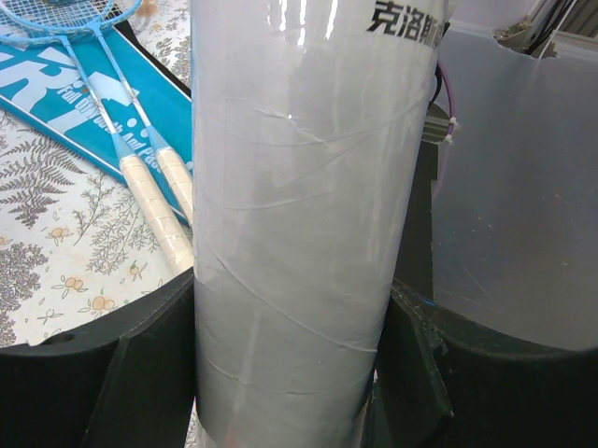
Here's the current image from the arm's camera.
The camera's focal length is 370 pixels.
- How far do I need to slide sideways to line up with the white tube at (x=312, y=88) in centimeters? Reply in plain English.
- The TCP must translate sideways to align with the white tube at (x=312, y=88), by 0.5 centimeters to the right.
- Is the floral cloth at (x=81, y=252) positioned less than 50 centimeters from the arm's fingertips? Answer yes or no.
- yes
- Can you tell how far the white tube at (x=312, y=88) is from the camera in centimeters? Reply in plain English.
- Seen from the camera, the white tube at (x=312, y=88) lies at a depth of 7.0 centimeters.
